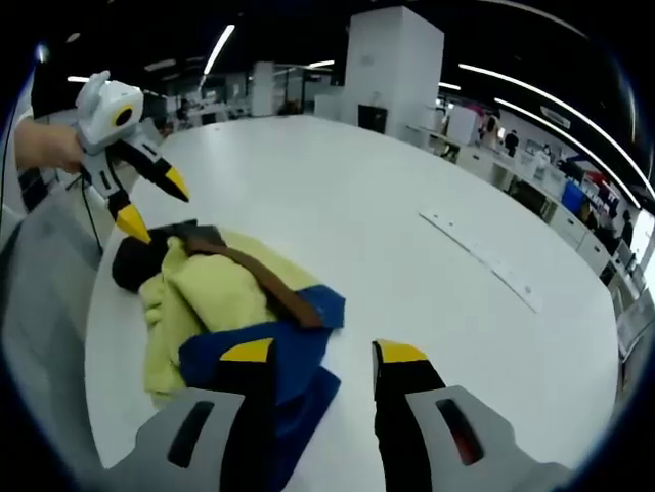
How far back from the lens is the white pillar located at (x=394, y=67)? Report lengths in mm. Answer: 1911 millimeters.
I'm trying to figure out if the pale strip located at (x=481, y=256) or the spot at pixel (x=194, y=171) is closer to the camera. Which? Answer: The pale strip located at (x=481, y=256).
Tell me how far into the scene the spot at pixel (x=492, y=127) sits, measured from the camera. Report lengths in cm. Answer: 270.1 centimeters.
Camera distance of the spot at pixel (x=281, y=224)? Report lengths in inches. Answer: 12.6 inches.
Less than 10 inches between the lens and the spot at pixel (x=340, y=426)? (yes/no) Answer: Yes.
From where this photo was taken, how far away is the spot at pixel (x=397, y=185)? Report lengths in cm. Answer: 49.2 centimeters.
